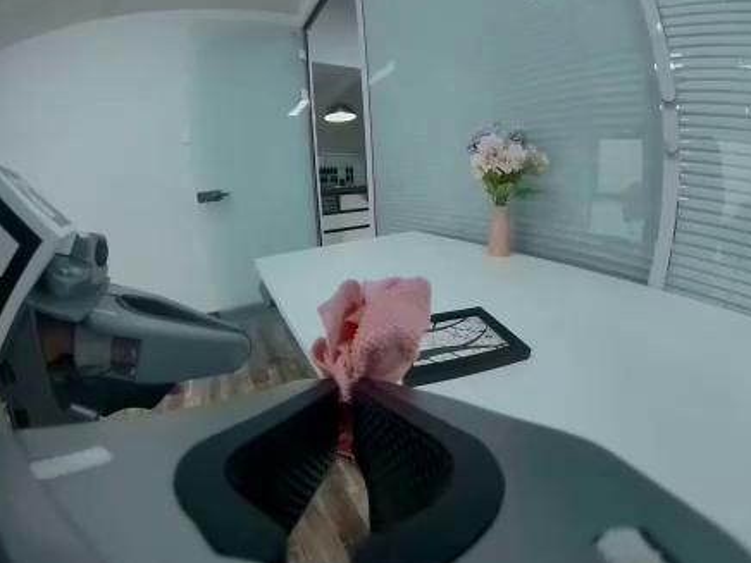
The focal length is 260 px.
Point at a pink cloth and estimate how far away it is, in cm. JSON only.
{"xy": [376, 322], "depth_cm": 11.6}
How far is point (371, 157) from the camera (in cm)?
123.0
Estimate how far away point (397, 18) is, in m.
0.85
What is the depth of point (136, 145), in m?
1.47
